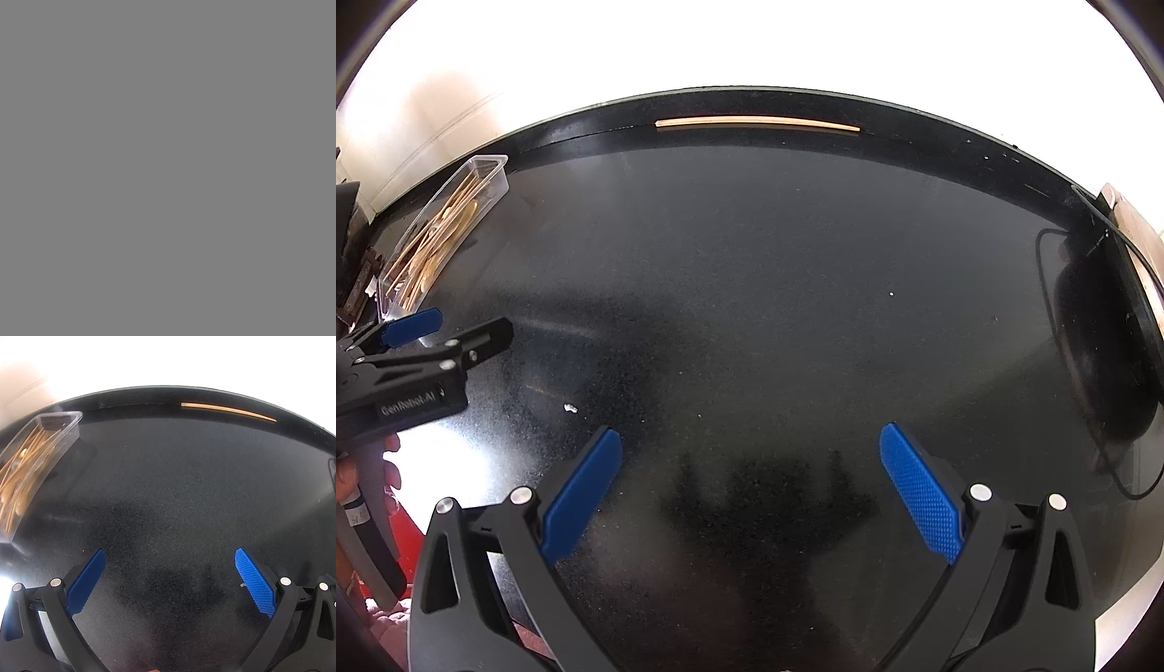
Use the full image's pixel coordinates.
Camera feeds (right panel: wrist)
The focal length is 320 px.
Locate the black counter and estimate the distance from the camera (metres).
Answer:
(750,310), 0.160 metres

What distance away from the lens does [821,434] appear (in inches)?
5.10

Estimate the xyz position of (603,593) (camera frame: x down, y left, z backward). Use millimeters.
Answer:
(113, 65, -98)

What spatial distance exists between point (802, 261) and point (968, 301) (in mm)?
102

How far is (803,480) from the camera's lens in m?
0.121

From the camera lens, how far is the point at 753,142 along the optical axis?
240 millimetres

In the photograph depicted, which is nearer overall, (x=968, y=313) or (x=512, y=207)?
(x=968, y=313)

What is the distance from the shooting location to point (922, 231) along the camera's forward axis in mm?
180

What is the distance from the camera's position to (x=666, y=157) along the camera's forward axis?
23.9 centimetres

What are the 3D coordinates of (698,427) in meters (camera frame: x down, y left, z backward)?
(0.037, 0.022, -0.135)

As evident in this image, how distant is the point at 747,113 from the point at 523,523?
34.7 centimetres

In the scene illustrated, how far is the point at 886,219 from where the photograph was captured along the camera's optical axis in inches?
7.30

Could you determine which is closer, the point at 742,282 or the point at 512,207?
the point at 742,282

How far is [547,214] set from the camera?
0.220 m

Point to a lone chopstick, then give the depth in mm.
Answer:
[757,120], 258 mm

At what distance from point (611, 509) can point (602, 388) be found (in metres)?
0.060

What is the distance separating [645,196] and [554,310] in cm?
10.9

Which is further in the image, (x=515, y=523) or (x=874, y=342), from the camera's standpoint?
(x=874, y=342)

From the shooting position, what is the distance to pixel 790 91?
236 millimetres
